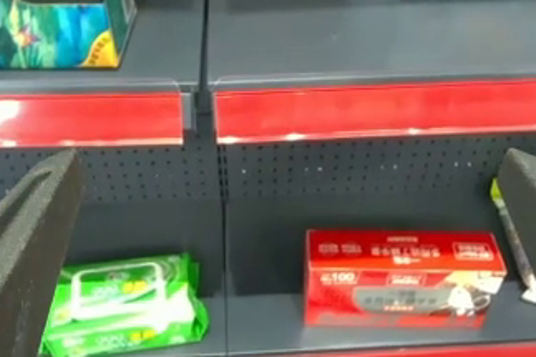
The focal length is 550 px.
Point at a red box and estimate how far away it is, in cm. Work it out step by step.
Pixel: (404, 278)
Endpoints: (304, 278), (503, 278)
Span in the image = 503 - 304 = 199 px
Physical span ≈ 24.0 cm
Depth = focal length × physical span / span in the image = 550 × 24.0 / 199 = 66.3 cm
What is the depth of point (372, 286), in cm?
66.9
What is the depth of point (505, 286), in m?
0.776
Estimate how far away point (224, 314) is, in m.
0.754
